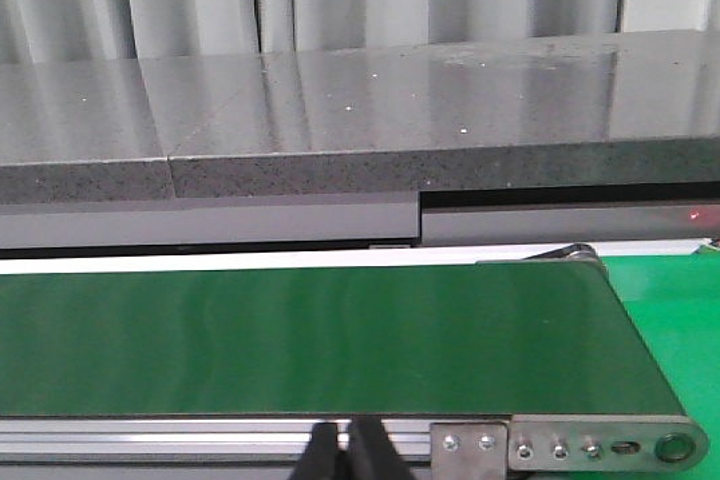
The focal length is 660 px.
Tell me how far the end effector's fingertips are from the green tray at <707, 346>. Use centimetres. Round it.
40 centimeters.
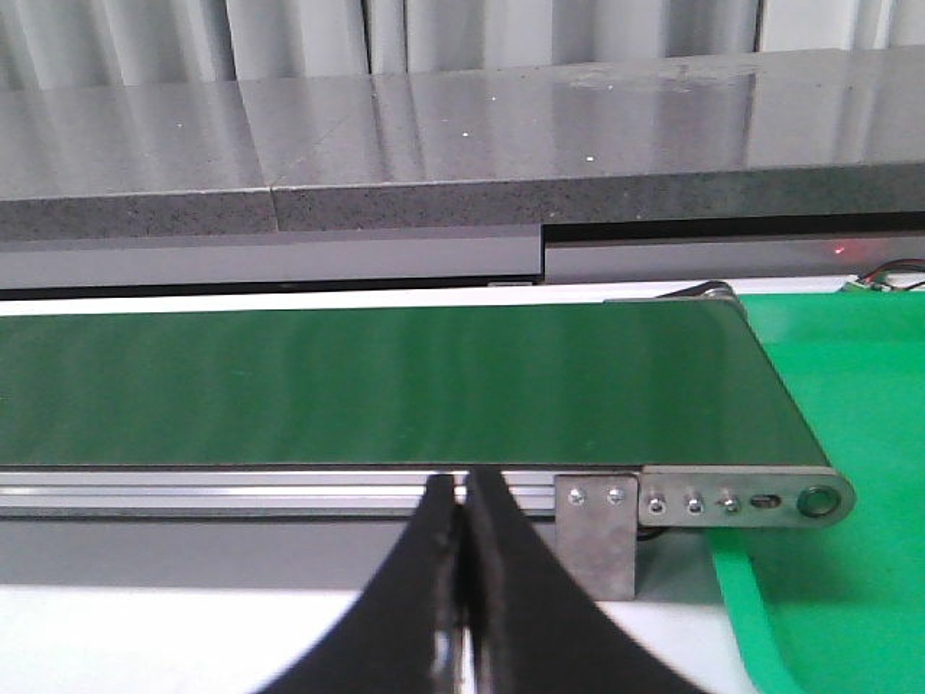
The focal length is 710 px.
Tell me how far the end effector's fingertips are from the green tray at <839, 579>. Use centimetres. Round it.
27 centimeters.
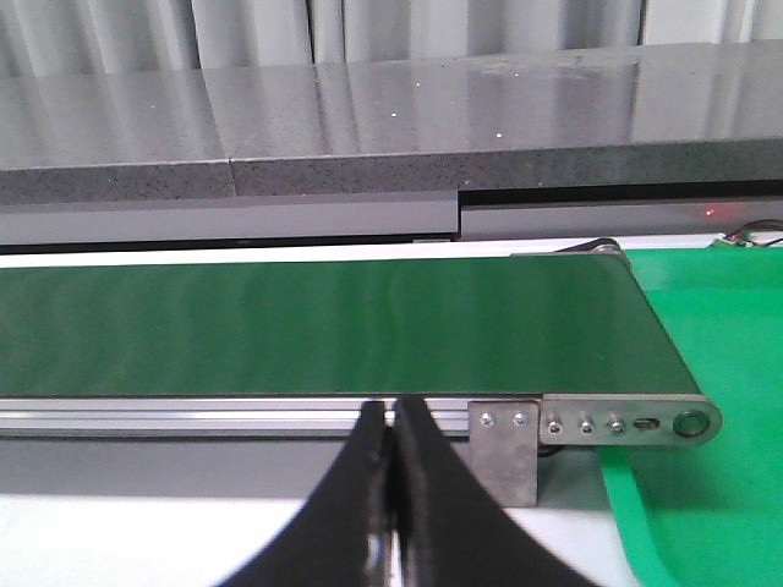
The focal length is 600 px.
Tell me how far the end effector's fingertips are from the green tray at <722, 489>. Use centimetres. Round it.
27 centimeters.
